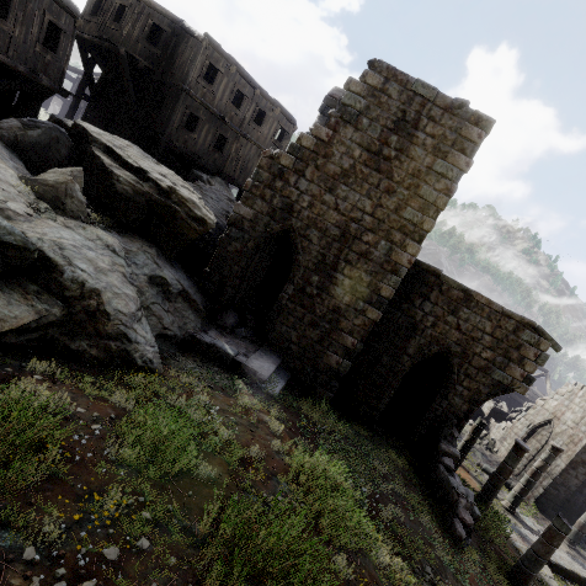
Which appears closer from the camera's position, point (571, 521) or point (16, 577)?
point (16, 577)

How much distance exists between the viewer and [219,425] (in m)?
8.13

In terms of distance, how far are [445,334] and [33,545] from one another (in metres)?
12.8

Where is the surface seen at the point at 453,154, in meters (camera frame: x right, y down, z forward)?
(4.97, -4.21, 12.26)

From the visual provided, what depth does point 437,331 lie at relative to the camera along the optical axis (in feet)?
45.3

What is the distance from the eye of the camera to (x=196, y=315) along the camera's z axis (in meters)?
12.6

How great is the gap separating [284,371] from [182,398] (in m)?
5.48

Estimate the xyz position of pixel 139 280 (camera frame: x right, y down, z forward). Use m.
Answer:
(-4.02, -0.29, 10.74)

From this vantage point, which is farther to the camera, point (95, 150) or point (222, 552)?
point (95, 150)

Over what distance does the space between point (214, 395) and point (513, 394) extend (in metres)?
35.1

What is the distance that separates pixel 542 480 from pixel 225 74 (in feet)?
94.8

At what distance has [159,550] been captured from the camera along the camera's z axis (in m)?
4.49

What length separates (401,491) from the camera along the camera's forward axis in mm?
10275

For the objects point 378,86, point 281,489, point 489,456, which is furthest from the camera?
point 489,456

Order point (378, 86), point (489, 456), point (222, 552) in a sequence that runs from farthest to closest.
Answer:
point (489, 456) > point (378, 86) > point (222, 552)

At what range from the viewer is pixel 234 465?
6.91m

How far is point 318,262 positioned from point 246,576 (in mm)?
9803

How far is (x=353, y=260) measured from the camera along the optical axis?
42.9 feet

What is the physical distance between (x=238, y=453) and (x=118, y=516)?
8.92ft

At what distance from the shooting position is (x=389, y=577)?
21.5ft

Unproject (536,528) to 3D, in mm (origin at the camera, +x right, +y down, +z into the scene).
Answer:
(11591, 11231, 17185)

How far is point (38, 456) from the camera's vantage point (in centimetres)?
467
